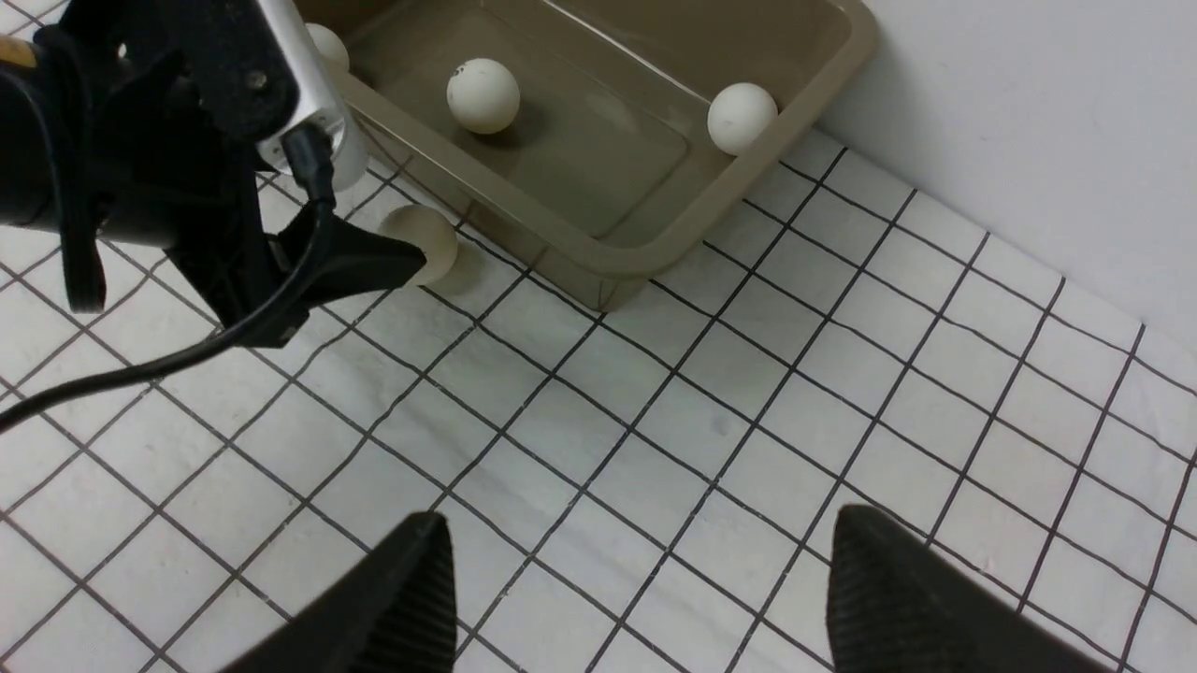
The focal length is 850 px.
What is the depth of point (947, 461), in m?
0.423
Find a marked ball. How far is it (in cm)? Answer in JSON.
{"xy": [483, 96], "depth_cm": 46.3}
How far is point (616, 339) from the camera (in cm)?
43.7
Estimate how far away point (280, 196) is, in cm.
45.9
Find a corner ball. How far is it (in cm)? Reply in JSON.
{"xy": [741, 117], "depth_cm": 47.5}
